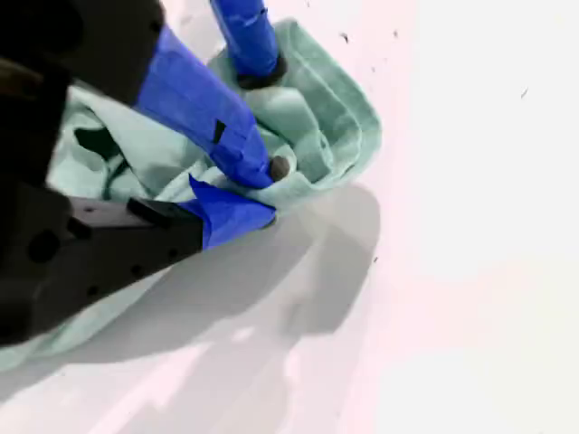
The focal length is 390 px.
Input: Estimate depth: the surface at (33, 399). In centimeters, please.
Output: 18.3cm.
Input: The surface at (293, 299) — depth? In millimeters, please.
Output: 180mm.
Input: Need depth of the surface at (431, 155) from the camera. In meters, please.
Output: 0.202m.
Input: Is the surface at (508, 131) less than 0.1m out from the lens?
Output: No.
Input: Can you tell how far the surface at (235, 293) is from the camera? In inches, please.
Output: 7.3in.
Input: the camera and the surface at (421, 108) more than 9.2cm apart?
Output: Yes.
